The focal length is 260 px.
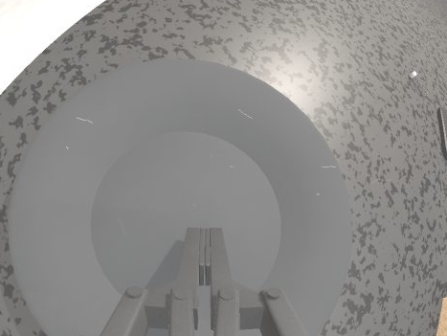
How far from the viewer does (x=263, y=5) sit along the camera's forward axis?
20.2 centimetres

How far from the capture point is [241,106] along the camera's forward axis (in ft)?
0.482

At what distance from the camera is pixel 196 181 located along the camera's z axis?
137mm

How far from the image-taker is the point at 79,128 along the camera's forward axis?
117 mm

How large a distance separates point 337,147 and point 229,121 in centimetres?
8.3

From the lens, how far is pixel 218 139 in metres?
0.147

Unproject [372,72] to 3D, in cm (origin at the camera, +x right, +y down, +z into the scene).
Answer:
(14.6, -9.1, 21.7)

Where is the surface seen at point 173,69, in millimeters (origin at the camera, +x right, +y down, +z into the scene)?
(-27, -54, 136)

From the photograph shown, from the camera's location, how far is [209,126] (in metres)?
0.146

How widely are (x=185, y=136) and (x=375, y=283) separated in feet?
0.533

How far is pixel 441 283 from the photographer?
0.172 m

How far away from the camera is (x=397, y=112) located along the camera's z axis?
8.28 inches

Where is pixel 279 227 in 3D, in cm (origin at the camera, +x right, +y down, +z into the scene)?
(3.1, 3.3, 14.2)

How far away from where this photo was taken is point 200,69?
0.461 feet

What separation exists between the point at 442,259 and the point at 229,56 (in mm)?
262
